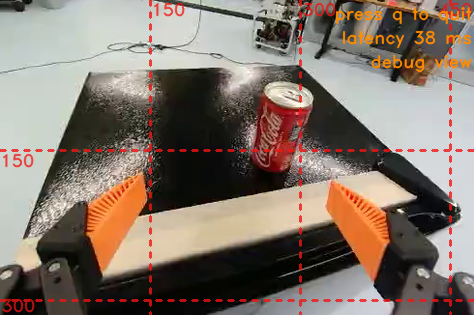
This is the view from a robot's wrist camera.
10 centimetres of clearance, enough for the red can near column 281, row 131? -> yes
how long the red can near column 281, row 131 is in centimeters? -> 11.4 centimetres
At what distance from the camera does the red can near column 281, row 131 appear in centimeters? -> 25.3 centimetres
